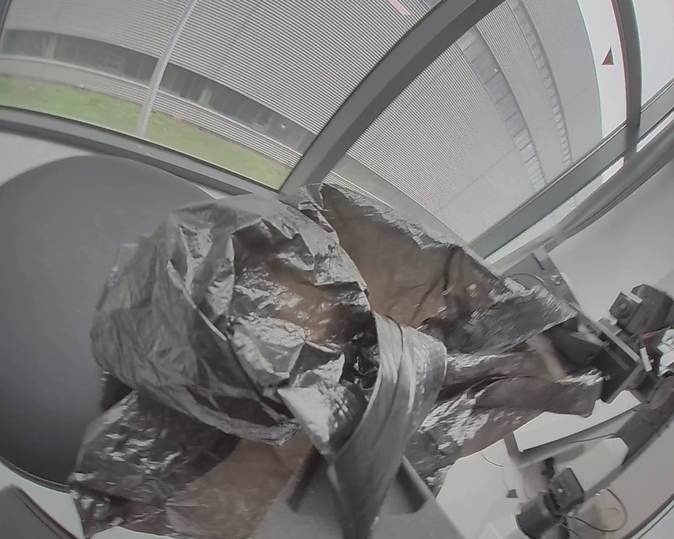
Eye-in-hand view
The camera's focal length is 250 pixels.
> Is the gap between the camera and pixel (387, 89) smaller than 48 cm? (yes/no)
no
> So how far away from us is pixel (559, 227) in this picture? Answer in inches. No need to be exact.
It's roughly 53 in from the lens.
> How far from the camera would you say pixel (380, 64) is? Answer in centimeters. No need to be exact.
It's about 69 cm away.
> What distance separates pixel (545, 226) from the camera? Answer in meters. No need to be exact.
The camera is 1.40 m from pixel (545, 226).
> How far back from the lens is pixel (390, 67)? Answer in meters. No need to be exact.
Pixel (390, 67) sits about 0.67 m away.
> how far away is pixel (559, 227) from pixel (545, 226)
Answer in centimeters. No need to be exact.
11 cm or so.
